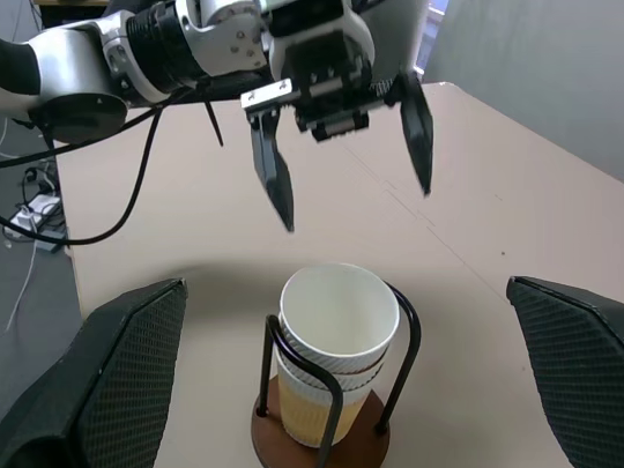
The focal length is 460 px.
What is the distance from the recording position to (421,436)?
333 millimetres

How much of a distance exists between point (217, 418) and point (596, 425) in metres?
0.297

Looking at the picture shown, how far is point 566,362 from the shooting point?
0.082 m

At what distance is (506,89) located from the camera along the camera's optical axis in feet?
3.328

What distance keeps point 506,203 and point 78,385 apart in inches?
24.81

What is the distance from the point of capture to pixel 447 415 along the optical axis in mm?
347

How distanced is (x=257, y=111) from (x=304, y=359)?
0.142m

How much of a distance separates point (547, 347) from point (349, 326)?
0.186m

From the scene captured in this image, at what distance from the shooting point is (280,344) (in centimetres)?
24.6

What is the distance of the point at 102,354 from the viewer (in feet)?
0.217

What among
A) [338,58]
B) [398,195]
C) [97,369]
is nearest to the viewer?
[97,369]

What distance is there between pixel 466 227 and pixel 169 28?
39.8 centimetres

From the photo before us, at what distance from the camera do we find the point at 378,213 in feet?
1.836

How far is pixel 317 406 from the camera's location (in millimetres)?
267

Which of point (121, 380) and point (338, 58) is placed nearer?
point (121, 380)

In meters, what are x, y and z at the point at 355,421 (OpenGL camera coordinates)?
(0.032, -0.137, -0.329)

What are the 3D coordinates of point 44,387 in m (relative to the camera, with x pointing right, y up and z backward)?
(-0.037, -0.021, -0.061)

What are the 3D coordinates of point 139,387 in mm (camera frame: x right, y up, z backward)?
(-28, -25, -73)

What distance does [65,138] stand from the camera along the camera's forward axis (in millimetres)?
346

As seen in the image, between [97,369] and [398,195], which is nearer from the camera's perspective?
[97,369]

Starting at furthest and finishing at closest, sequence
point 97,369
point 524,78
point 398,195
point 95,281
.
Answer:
point 524,78
point 398,195
point 95,281
point 97,369

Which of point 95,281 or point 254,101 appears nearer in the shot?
point 254,101

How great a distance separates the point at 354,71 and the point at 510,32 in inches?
35.39
